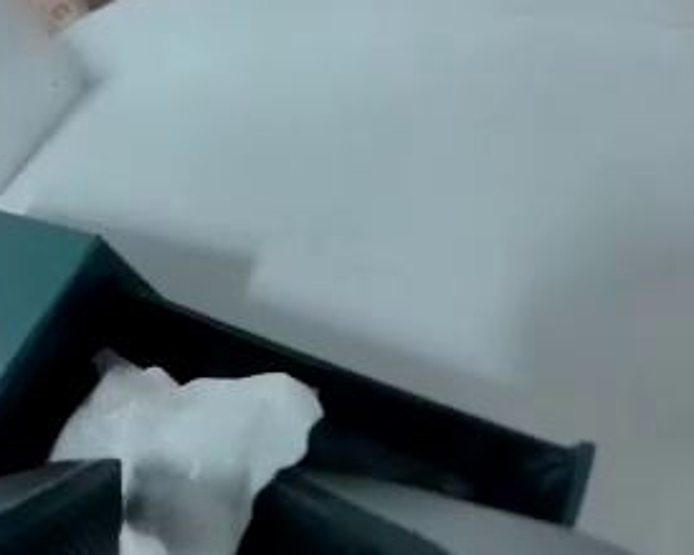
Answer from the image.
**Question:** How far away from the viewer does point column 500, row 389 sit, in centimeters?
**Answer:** 15.6 centimeters

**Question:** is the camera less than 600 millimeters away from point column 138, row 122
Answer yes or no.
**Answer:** Yes

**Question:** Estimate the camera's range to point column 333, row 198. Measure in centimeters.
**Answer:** 21.1 centimeters

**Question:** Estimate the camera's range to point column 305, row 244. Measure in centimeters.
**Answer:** 20.3 centimeters

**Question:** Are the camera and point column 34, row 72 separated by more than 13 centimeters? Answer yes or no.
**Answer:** Yes

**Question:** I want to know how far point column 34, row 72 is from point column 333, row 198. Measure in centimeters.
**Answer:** 39.8 centimeters

